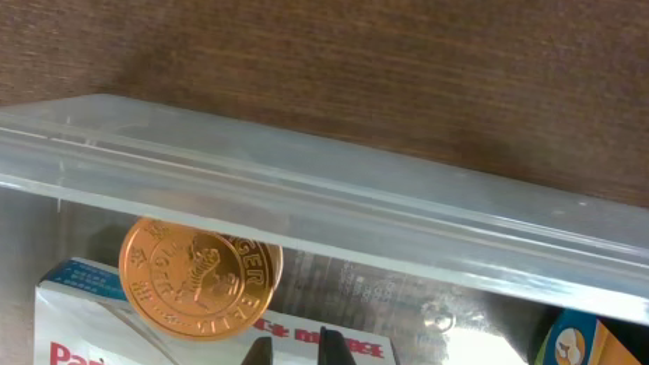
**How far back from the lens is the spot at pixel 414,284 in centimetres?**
17.3 centimeters.

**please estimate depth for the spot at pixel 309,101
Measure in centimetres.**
15.2 centimeters.

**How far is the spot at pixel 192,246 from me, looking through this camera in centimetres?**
10.7 centimeters.

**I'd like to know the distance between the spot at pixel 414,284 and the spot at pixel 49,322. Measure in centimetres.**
12.8 centimeters.

